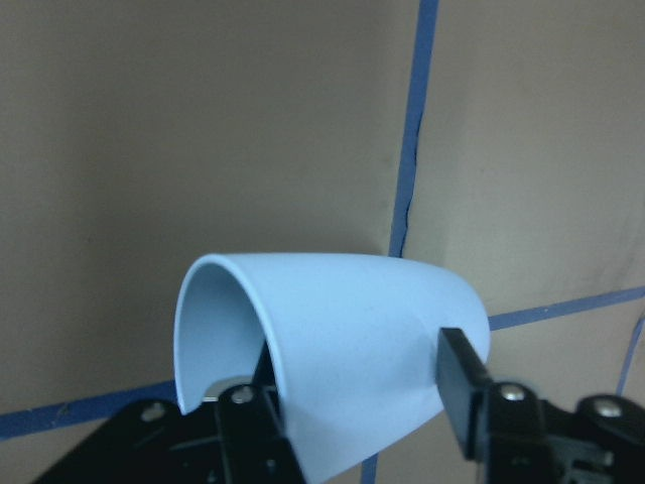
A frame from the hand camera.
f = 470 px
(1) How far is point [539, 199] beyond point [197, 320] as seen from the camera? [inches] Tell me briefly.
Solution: Point [539, 199] is farther by 3.6 inches.
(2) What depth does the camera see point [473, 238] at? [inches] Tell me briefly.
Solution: Roughly 9.9 inches from the viewpoint.
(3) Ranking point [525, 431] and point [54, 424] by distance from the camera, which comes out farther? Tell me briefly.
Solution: Point [54, 424].
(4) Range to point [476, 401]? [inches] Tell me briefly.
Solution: Roughly 4.3 inches.
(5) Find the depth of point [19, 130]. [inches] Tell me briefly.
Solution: The camera is 5.6 inches from point [19, 130].
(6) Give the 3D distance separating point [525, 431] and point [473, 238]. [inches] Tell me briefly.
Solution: They're about 6.5 inches apart.
